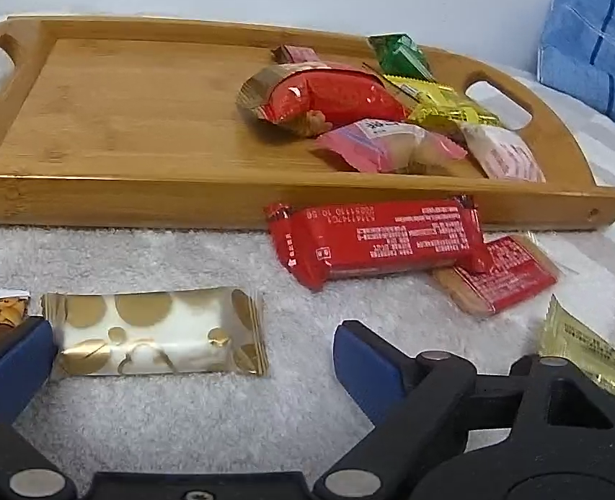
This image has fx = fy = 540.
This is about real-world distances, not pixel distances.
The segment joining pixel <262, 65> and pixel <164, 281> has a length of 23.4 centimeters.
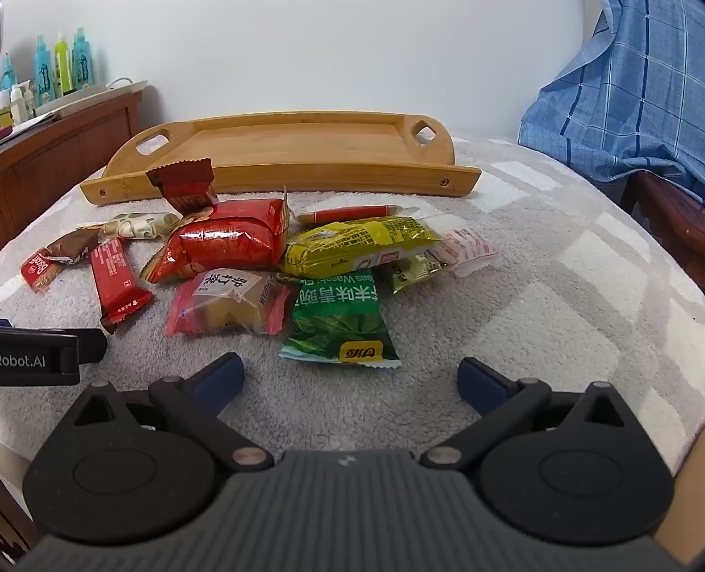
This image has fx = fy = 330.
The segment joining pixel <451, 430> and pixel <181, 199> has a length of 18.5 centimeters.
